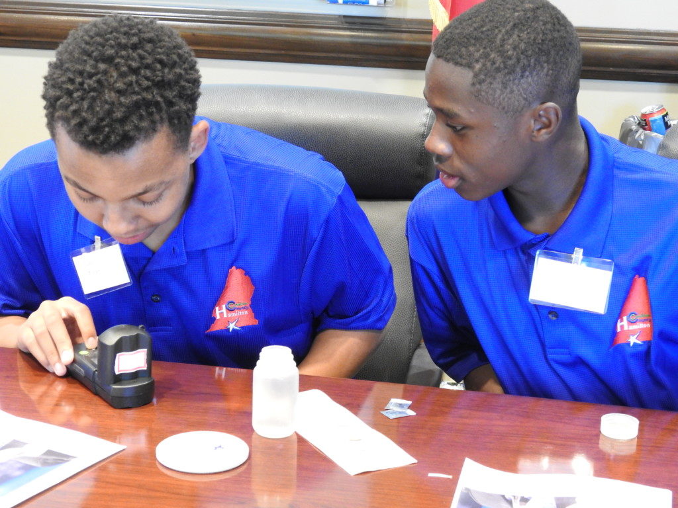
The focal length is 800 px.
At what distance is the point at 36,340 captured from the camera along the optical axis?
1.12 m

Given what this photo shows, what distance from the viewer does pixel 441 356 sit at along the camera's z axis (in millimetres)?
1408

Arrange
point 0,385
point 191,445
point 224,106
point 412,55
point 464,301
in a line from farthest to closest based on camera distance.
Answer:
point 412,55 → point 224,106 → point 464,301 → point 0,385 → point 191,445

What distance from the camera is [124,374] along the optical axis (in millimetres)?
1013

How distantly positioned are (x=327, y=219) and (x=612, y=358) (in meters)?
0.48

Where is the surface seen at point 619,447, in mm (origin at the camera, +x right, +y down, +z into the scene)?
(329, 227, 940)

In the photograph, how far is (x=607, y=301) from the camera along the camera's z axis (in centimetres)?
117

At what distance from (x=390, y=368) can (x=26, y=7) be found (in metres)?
1.77

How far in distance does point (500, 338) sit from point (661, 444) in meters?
0.36

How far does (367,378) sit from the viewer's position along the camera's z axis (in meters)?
1.60

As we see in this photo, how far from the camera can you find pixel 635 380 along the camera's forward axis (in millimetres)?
1207

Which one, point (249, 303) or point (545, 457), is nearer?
point (545, 457)

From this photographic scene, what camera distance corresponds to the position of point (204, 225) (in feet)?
4.00

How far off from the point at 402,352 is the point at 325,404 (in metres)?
0.58

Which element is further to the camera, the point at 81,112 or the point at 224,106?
the point at 224,106

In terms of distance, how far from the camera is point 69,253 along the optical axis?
128 cm

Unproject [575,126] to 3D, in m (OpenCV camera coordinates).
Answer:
(0.35, -0.19, 1.20)

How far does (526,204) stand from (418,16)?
1.39 m

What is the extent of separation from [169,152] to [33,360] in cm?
38

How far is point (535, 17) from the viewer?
1.08 meters

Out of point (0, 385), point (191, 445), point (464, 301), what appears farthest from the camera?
point (464, 301)

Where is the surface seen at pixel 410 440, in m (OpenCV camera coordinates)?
(0.09, 0.22, 0.95)

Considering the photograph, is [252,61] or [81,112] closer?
[81,112]
